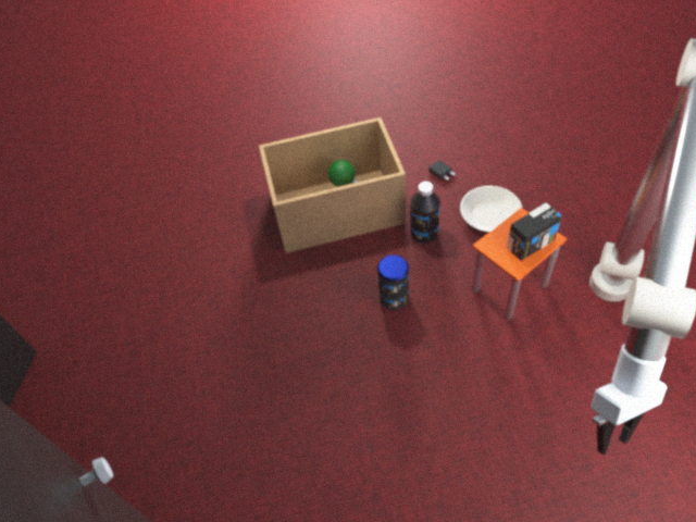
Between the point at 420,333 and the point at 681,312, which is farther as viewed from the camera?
the point at 420,333

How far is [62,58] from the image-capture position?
6.787 feet

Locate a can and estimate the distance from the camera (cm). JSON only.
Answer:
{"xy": [393, 282], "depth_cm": 129.5}

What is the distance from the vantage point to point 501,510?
111.9 centimetres

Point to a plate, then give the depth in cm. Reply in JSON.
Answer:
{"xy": [488, 207], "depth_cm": 153.6}

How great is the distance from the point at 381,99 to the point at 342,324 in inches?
29.80

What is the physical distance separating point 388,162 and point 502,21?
2.685ft

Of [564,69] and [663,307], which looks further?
[564,69]

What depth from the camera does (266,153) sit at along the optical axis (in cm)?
150.5

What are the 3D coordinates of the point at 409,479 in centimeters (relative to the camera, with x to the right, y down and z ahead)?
(11.4, 40.5, 116.6)

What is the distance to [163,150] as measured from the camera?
5.774ft

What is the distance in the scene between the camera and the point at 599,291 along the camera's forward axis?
1.349 meters

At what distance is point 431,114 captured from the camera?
1.760 meters

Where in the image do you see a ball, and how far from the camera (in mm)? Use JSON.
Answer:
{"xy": [342, 173], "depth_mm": 1478}

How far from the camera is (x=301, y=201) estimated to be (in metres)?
1.383

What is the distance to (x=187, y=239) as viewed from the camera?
1557mm

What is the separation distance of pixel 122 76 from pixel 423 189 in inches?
45.07

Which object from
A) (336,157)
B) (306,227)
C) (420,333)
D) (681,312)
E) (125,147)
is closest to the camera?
(681,312)

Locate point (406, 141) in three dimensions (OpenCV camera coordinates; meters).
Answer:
(0.158, -0.323, 1.702)

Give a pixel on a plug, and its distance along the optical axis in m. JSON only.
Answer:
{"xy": [440, 170], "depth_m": 1.605}

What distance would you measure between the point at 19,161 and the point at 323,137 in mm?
914
